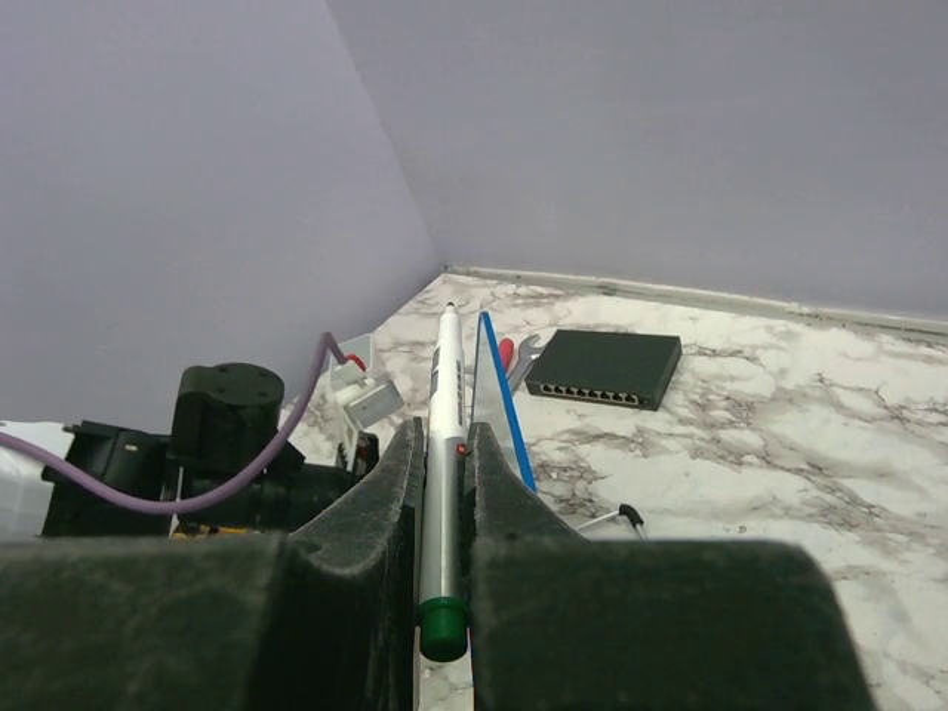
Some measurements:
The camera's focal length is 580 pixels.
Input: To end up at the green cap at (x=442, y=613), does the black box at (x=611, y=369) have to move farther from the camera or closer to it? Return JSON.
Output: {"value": "closer"}
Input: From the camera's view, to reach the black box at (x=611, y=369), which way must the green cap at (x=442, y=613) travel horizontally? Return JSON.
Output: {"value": "right"}
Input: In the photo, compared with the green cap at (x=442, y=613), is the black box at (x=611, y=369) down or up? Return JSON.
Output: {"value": "up"}
